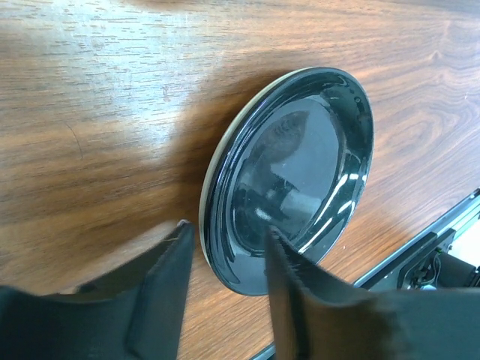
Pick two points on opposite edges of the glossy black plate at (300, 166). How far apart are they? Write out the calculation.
Real size ≈ 14.0 cm
Edges: (230, 289), (340, 69)
Size in the image = √((340 - 230)² + (289 - 69)²) = 246 px
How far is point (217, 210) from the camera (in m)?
0.15
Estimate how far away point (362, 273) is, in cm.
36.5
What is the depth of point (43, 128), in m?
0.11
